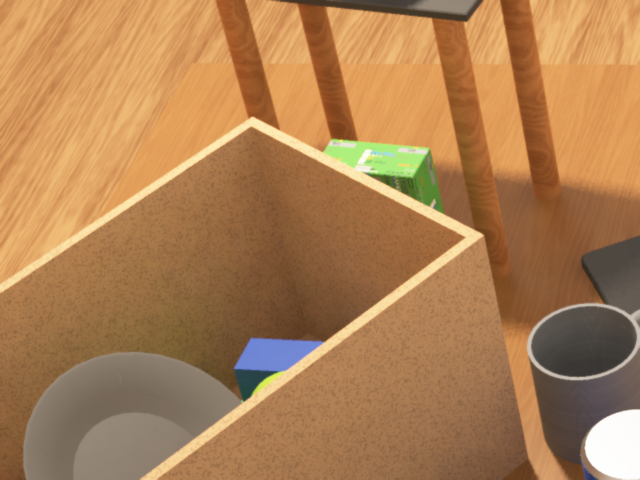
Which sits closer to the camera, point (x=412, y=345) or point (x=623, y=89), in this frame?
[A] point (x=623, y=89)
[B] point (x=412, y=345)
[B]
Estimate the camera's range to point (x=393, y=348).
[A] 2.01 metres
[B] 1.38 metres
[B]
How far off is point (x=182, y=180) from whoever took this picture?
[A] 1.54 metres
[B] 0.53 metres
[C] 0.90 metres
[A]
